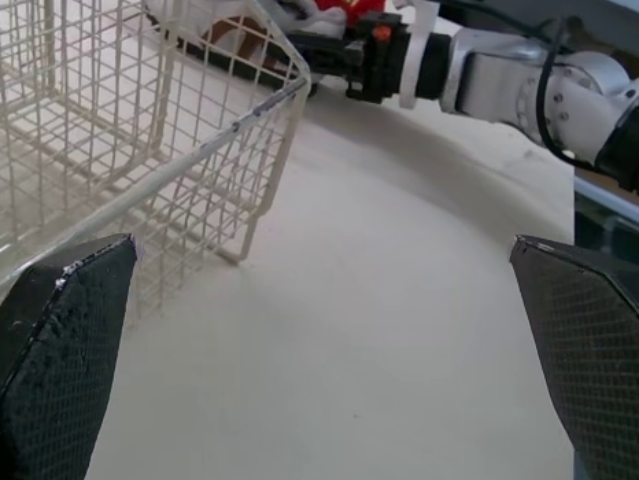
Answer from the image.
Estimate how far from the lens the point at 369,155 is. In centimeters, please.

39.4 cm

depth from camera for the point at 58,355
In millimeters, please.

66 mm

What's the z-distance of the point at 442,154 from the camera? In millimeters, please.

428 mm

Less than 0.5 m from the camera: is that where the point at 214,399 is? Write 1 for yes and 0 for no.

1

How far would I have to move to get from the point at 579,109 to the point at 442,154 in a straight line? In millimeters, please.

107 mm

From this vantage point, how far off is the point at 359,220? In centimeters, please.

33.8 cm

